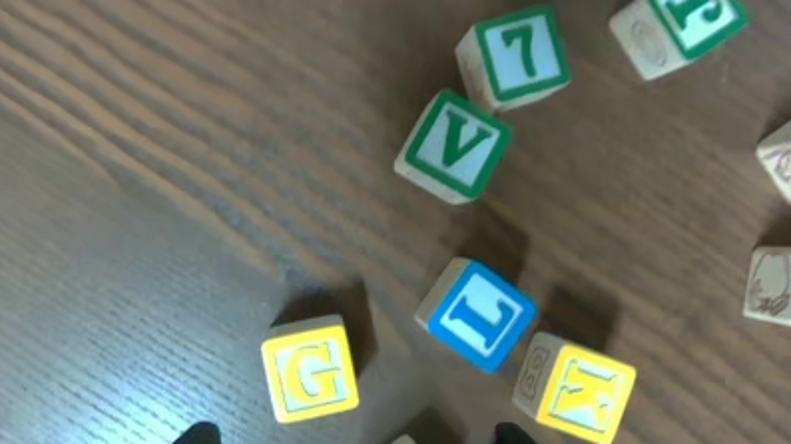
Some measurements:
The yellow cube at column 309, row 369 doesn't move. Which way, right or left, does the yellow block at column 592, row 379 need to travel in the image to reach it? -> Left
Would you say the yellow block at column 592, row 379 is narrower than 0.042 meters? Write 1 for yes and 0 for no. -> 1
Is the 0.069 meters opening of the gripper too small for the yellow cube at column 309, row 369? Write 1 for yes and 0 for no. -> 0
